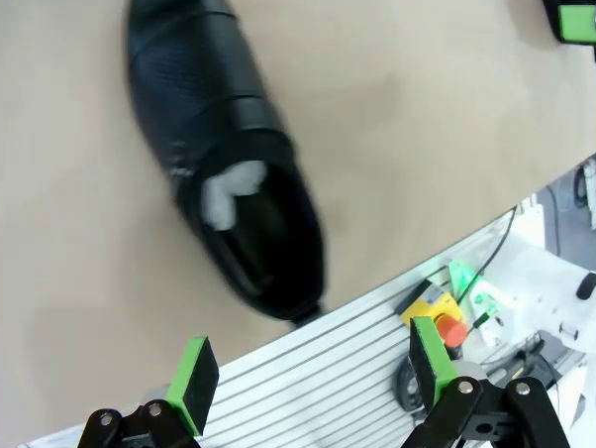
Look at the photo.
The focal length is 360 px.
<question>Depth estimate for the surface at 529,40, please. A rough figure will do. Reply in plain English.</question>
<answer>Somewhere near 33 centimeters.</answer>
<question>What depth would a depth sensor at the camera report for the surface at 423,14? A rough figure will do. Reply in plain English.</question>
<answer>Approximately 28 centimeters.</answer>
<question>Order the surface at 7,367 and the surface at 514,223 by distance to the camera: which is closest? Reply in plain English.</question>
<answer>The surface at 7,367 is the nearer one.</answer>
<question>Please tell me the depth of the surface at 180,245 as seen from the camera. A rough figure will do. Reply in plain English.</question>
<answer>It's about 28 centimeters away.</answer>
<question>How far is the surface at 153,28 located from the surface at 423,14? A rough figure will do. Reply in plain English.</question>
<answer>Approximately 24 centimeters.</answer>
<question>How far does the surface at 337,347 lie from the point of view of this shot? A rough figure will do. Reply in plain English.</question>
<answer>It's roughly 51 centimeters from the lens.</answer>
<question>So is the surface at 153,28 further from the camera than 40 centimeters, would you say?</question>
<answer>No.</answer>
